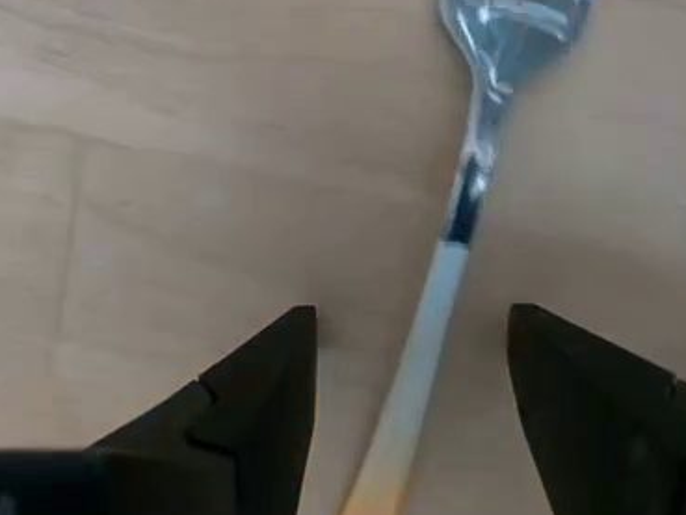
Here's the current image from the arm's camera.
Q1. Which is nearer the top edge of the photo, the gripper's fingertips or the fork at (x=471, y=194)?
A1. the fork at (x=471, y=194)

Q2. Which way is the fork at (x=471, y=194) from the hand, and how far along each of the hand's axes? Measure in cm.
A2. 1.1 cm right, 2.3 cm up and 0.6 cm forward

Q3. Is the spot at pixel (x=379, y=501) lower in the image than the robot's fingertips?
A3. yes

